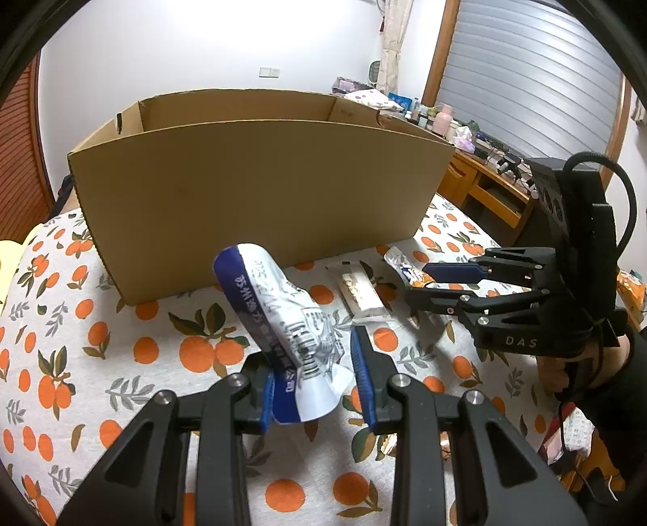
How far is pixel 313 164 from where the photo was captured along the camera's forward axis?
146 millimetres

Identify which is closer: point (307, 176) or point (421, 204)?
point (307, 176)

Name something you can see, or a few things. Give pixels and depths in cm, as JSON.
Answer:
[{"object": "box", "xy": [259, 202], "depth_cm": 14.9}, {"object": "wooden sideboard", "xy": [477, 178], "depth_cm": 109.4}, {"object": "orange-print tablecloth", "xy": [162, 348], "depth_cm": 13.5}]

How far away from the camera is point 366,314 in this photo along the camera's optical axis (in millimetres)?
178

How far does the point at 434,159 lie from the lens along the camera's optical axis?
0.647 feet

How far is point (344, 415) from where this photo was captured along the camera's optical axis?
131 mm

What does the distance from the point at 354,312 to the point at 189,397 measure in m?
0.13

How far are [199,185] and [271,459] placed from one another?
155mm

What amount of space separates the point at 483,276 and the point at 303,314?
0.16 meters

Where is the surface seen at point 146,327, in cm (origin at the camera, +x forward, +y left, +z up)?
(14.2, 12.5, -4.2)

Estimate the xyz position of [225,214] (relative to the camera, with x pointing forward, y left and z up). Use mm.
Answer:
(142, 59, 33)

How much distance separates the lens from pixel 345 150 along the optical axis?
149 millimetres

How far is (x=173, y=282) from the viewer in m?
0.16

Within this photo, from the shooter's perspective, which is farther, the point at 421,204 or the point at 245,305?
the point at 421,204

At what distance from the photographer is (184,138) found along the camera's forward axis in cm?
9.5

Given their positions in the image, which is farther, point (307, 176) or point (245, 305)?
point (307, 176)

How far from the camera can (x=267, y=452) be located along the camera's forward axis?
0.11 meters

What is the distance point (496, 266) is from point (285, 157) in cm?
18.3
